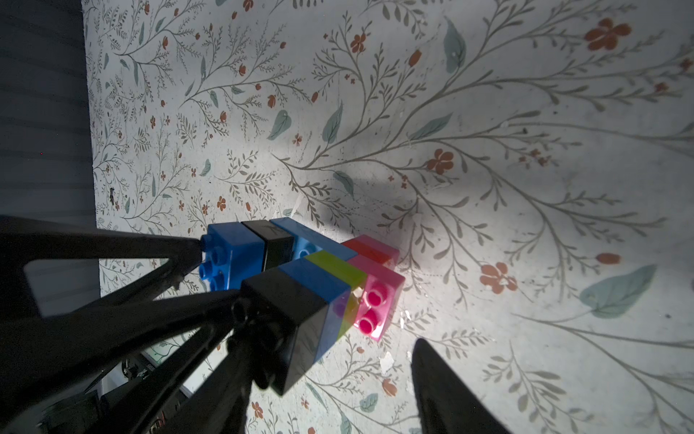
Operator: Determine if the end effector, advanced 2 cm along its pointing direction, would still be short of the lime green brick at (348, 273).
Robot: yep
